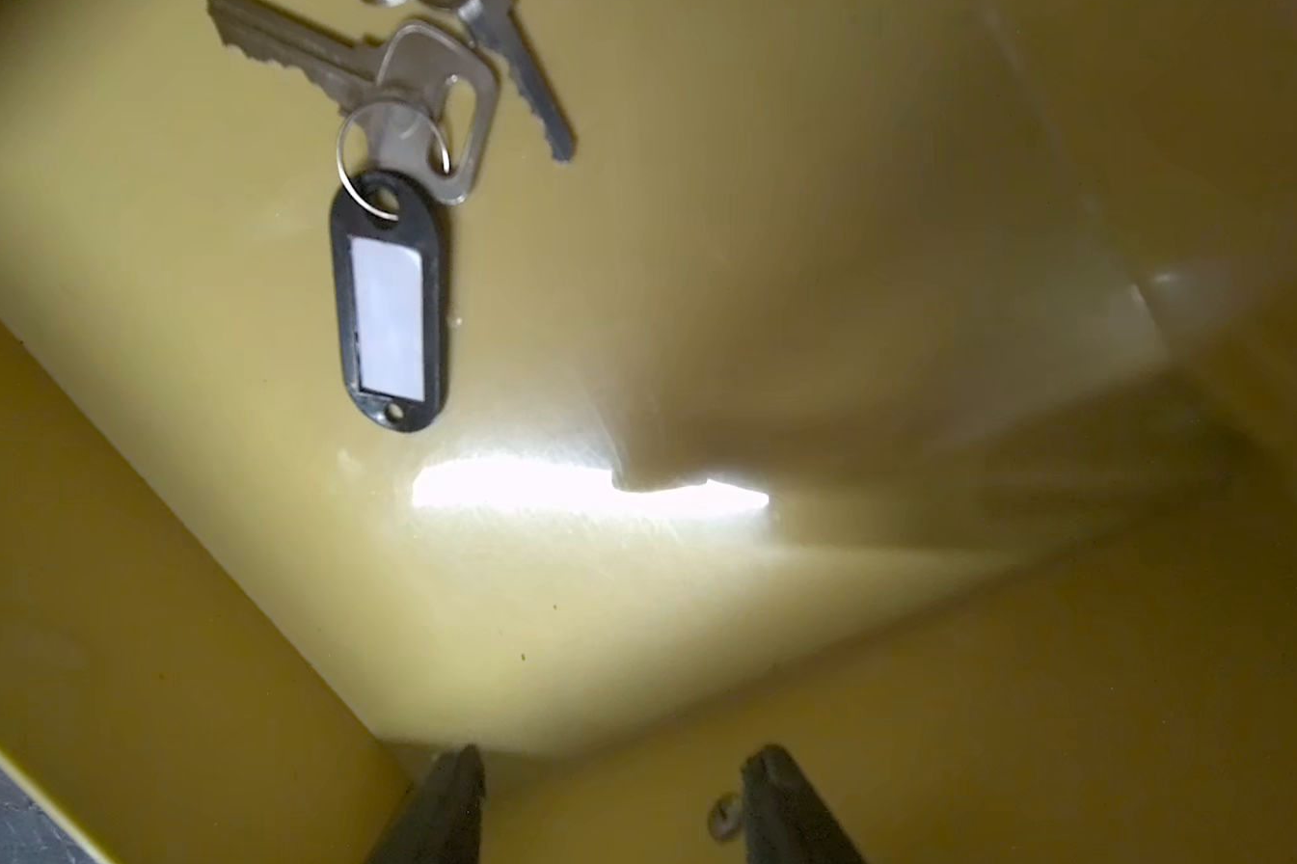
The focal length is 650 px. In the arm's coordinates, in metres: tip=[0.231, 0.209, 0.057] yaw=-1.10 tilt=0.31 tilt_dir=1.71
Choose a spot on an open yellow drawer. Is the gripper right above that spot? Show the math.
Open yellow drawer: pixel (792, 255)
Going straight down, the gripper lands at: (670, 599)
Gap right in the picture ~ 0.018 m
Gap up in the picture ~ 0.066 m
Picture right, in the arm's axes = (cos(yaw), sin(yaw)) = (cos(-1.10), sin(-1.10)) = (0.454, -0.891)
Picture up, in the arm's axes = (-sin(yaw), cos(yaw)) = (0.891, 0.454)
Move = gap right * picture right + gap up * picture up = 0.018 * (0.454, -0.891) + 0.066 * (0.891, 0.454) = (0.067, 0.014) m
Target = tip + move = (0.231, 0.209) + (0.067, 0.014) = (0.298, 0.223) m
Distance to move = sqrt(0.067**2 + 0.014**2) = 0.068 m
Lined up (within 0.02 m)? 0.068 >= 0.02, so no
